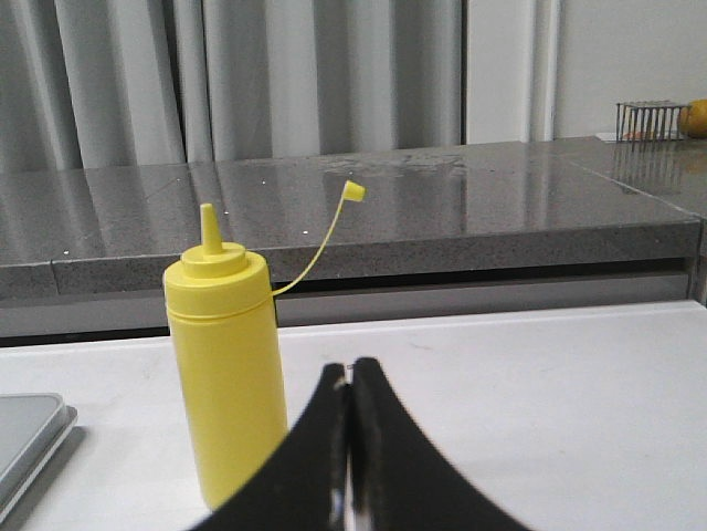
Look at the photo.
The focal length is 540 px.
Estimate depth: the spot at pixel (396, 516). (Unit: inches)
2.5 inches
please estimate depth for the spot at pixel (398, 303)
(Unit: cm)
61.1 centimetres
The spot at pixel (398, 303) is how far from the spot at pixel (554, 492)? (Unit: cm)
27.6 centimetres
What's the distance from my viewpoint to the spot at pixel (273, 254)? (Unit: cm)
57.9 centimetres
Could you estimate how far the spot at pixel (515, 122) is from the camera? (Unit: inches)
46.1 inches
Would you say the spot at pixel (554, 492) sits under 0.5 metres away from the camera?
yes
